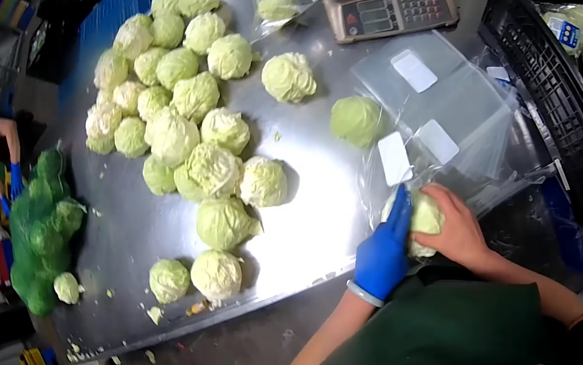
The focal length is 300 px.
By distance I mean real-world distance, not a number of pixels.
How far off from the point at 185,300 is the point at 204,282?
8.89 inches

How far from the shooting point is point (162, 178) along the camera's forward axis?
0.765m

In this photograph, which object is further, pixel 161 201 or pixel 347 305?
pixel 161 201

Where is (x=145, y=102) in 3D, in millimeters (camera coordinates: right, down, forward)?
(-449, -247, 801)

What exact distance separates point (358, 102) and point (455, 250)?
0.355 m

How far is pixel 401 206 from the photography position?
0.433 metres

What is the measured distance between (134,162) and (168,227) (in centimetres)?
27.4

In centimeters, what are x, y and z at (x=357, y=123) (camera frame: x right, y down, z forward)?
(13.1, -12.2, 58.9)

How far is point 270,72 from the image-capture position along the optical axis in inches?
25.67

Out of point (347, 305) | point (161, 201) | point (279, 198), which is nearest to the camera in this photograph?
point (347, 305)

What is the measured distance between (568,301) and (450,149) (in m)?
0.441

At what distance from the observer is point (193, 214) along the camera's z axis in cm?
83.1

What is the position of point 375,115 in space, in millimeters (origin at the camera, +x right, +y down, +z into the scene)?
(173, -144, 597)

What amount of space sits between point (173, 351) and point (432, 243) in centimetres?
219.3

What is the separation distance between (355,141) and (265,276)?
0.424m

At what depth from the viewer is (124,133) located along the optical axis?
0.813 metres

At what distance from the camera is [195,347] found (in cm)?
174.2

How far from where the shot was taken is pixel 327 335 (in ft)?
1.354

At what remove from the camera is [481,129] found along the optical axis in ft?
1.978

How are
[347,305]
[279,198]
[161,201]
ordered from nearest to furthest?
1. [347,305]
2. [279,198]
3. [161,201]

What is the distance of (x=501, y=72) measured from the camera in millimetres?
589

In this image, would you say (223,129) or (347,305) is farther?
(223,129)
